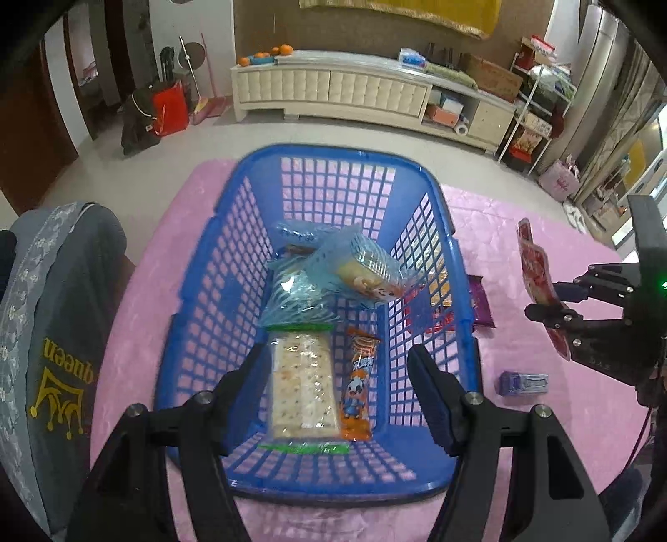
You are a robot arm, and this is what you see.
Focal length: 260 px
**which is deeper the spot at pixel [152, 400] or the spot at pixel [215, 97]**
The spot at pixel [215, 97].

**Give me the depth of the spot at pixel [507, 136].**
1.171 meters.

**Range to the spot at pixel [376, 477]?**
0.103 meters.

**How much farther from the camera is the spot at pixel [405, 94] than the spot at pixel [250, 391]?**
0.998 meters.

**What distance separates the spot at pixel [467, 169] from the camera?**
1.193 meters.

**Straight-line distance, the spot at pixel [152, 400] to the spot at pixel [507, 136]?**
1.929 meters.

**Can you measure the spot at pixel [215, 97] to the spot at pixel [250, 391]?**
2.044 meters.

